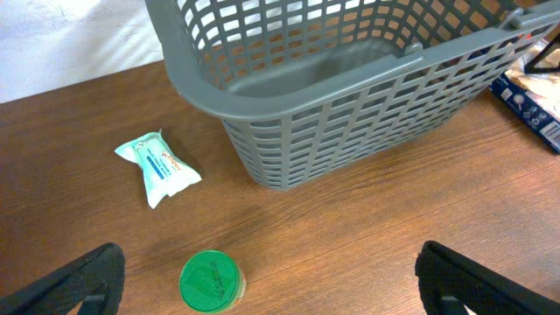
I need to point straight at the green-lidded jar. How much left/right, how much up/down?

left: 0.075 m, down: 0.193 m

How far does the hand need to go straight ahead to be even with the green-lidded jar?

0.151 m

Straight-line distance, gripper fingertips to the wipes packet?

0.385 m

